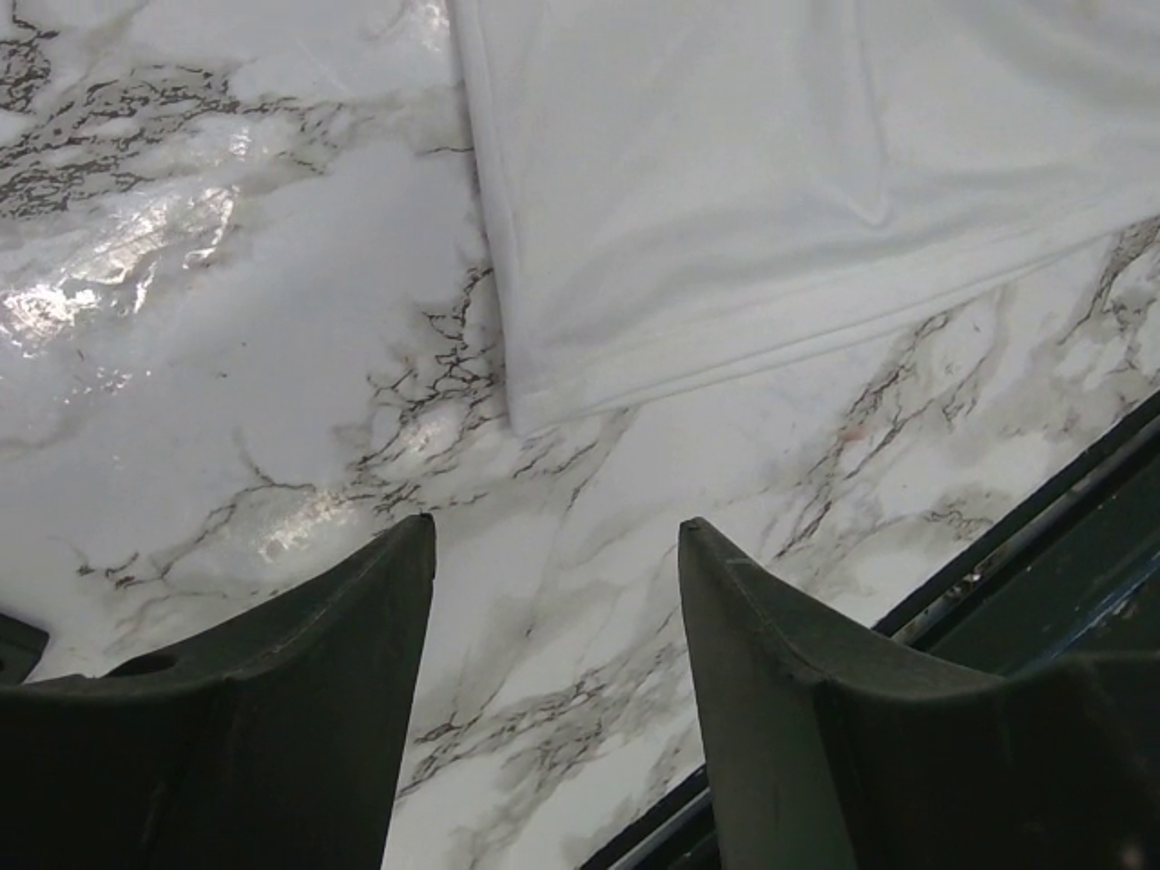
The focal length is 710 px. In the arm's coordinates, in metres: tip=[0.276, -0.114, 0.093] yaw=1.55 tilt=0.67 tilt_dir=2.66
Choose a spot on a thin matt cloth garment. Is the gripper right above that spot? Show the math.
Thin matt cloth garment: pixel (731, 185)
Going straight down, the gripper lands at: (479, 435)
Error right in the picture: about 0.081 m
Error up in the picture: about 0.075 m
Picture right, in the arm's axes = (cos(yaw), sin(yaw)) = (cos(1.55), sin(1.55)) = (0.021, 1.000)
Picture up, in the arm's axes = (-sin(yaw), cos(yaw)) = (-1.000, 0.021)
Move = error right * picture right + error up * picture up = 0.081 * (0.021, 1.000) + 0.075 * (-1.000, 0.021) = (-0.073, 0.083) m
New position = tip + move = (0.276, -0.114) + (-0.073, 0.083) = (0.203, -0.031) m
Length of the move = sqrt((-0.073)^2 + 0.083^2) = 0.111 m
Lined up (within 0.02 m)? 0.111 >= 0.02, so no
